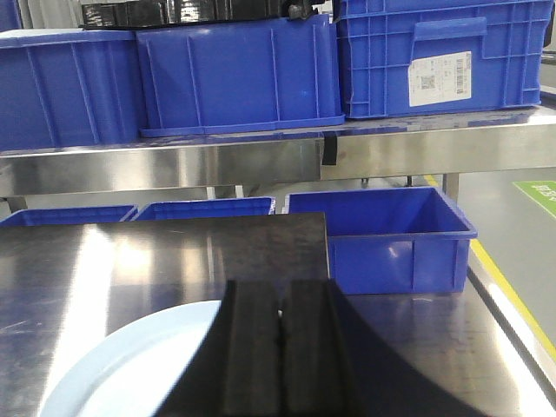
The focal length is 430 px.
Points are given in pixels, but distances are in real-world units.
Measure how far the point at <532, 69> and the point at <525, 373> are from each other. 584mm
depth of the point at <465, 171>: 571mm
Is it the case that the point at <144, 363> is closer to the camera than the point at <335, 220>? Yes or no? yes
